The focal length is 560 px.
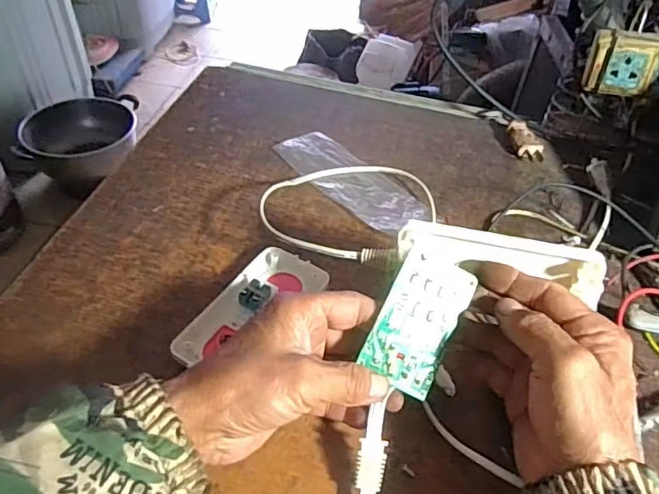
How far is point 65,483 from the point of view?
0.808 ft

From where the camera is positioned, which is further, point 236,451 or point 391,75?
point 391,75

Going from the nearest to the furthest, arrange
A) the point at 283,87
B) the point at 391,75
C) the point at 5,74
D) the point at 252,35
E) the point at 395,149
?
the point at 395,149 → the point at 283,87 → the point at 5,74 → the point at 391,75 → the point at 252,35

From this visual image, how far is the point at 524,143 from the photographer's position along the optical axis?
0.607 metres

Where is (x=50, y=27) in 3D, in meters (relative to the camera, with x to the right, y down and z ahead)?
(-0.814, -0.641, 1.634)

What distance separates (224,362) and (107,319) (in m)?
0.151

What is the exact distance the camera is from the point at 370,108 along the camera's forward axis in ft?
2.191

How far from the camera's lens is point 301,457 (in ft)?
1.165

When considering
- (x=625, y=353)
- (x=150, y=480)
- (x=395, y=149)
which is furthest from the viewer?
(x=395, y=149)

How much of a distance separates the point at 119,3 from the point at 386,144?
190.6 centimetres

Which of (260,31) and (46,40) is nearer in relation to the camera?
(46,40)

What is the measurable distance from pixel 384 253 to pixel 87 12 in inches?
82.90

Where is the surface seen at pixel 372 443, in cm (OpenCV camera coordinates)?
(2.6, 11.9, 33.9)

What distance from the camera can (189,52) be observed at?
2394 millimetres

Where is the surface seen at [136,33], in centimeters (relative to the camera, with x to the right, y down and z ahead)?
(-77.2, -85.5, 223.4)

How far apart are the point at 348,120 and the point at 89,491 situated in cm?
48.3

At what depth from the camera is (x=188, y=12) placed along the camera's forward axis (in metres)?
2.626

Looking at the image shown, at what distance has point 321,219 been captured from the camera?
0.514m

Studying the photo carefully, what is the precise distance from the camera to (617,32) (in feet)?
1.719

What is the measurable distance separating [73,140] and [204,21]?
46.52 inches

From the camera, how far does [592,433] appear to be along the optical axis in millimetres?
273

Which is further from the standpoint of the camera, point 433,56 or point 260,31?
point 260,31

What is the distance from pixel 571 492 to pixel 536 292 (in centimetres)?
11.3
